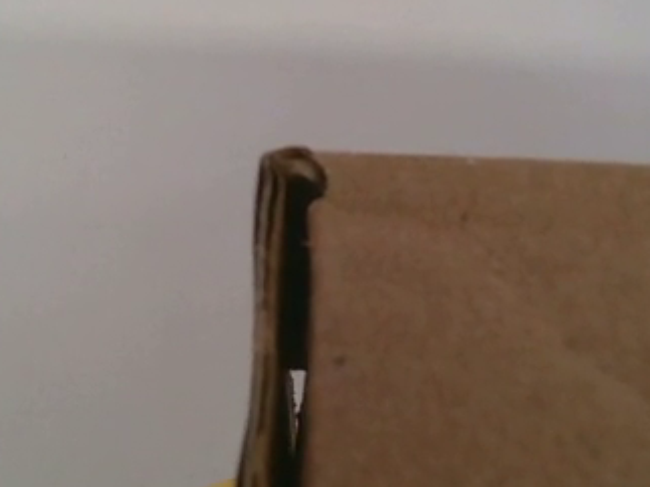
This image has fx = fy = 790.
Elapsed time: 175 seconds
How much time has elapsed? 175 seconds have elapsed.
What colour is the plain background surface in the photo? Pale grey
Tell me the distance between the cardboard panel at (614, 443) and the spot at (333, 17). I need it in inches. 11.1
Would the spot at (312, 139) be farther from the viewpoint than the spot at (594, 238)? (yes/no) yes
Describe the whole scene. A close-up view shows the corner of a brown cardboard object, with a flat face on the right and a layered edge running down its left side. A dark gap separates the edge from the face, with a small light opening near the bottom. Behind it is a plain, pale background, and a bit of yellow shows at the bottom edge of the photo.
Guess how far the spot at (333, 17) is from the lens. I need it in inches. 12.7
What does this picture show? It shows a close-up of the corner of what looks like a cardboard box against a plain, light background.
